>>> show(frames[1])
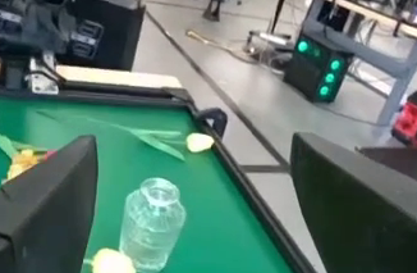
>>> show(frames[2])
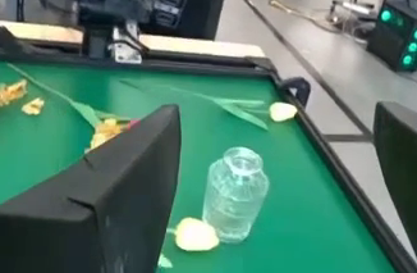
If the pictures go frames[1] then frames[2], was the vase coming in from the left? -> Yes.
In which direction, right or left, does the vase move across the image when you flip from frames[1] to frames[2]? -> Right.
